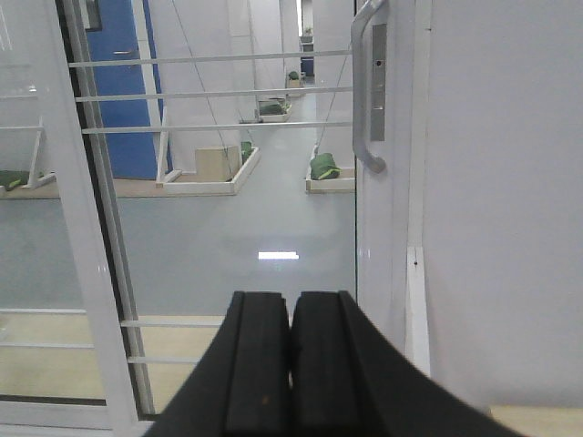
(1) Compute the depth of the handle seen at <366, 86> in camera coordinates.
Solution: I'd estimate 85.7 cm.
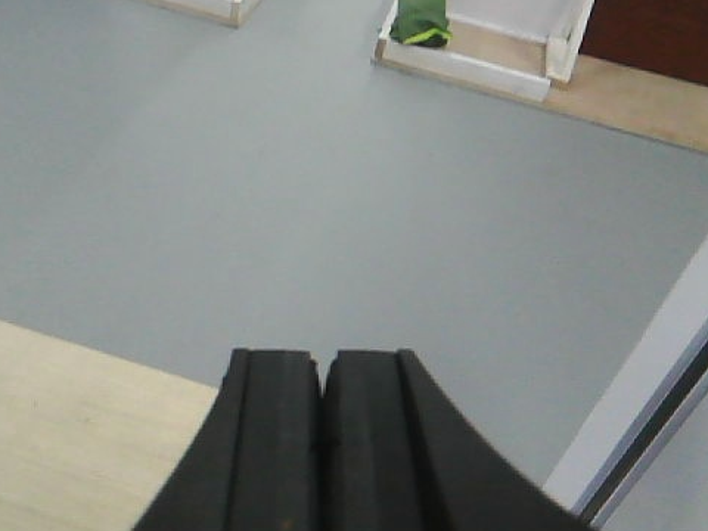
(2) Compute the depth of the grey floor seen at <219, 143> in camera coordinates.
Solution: I'd estimate 200.9 cm.
